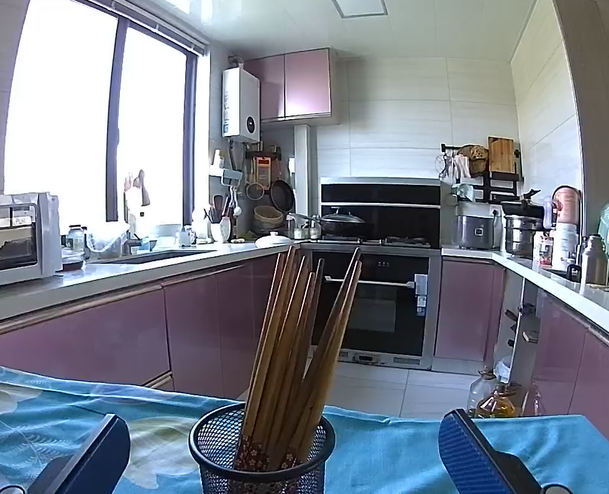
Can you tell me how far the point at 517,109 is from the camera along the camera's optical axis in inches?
96.54

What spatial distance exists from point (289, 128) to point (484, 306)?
77.41 inches

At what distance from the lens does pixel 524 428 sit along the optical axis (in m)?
0.35

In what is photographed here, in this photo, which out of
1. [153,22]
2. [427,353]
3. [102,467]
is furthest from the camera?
[427,353]

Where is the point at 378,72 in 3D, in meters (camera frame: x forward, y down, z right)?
(2.786, -1.404, 0.594)

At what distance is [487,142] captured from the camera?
8.444 ft

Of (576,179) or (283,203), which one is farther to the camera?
(283,203)

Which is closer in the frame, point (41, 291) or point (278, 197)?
point (41, 291)

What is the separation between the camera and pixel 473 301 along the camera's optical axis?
2.17 m

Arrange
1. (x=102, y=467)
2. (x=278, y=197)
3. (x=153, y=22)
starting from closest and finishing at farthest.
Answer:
(x=102, y=467) → (x=153, y=22) → (x=278, y=197)

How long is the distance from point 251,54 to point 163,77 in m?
0.84

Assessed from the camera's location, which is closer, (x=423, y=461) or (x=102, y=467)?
(x=102, y=467)

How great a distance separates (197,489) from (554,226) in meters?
1.86

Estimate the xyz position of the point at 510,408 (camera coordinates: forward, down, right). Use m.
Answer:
(1.288, 0.617, 0.854)

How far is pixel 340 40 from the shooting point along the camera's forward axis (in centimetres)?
250.1

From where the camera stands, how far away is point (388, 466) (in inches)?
12.09

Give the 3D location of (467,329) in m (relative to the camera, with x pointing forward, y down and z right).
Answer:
(2.196, 0.480, 1.022)

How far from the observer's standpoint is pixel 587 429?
1.066 ft

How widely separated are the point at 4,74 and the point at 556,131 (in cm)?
252.4

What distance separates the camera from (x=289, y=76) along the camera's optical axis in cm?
274.3

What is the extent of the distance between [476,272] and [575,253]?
81.6 centimetres

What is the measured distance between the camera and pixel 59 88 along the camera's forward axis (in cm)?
140.5

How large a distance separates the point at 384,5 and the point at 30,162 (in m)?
2.08
